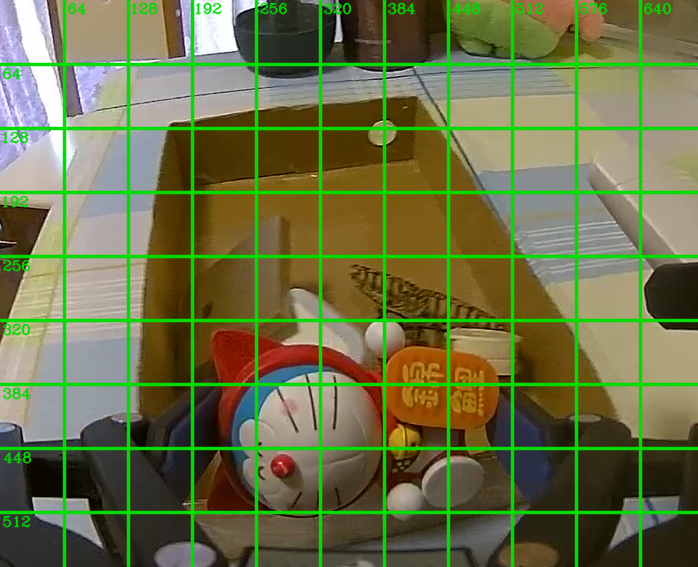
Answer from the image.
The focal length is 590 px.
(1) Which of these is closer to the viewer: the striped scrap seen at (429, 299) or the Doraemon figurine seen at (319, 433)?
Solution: The Doraemon figurine.
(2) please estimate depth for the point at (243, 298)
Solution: 333 millimetres.
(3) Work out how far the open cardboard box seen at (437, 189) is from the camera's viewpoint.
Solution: 461 millimetres.
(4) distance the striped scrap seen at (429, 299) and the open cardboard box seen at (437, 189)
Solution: 128 millimetres.
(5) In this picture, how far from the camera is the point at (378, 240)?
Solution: 435 millimetres.
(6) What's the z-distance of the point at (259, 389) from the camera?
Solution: 130 millimetres.
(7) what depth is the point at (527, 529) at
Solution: 67 millimetres.
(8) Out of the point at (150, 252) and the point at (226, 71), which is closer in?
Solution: The point at (150, 252).
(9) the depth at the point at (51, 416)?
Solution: 325 millimetres.
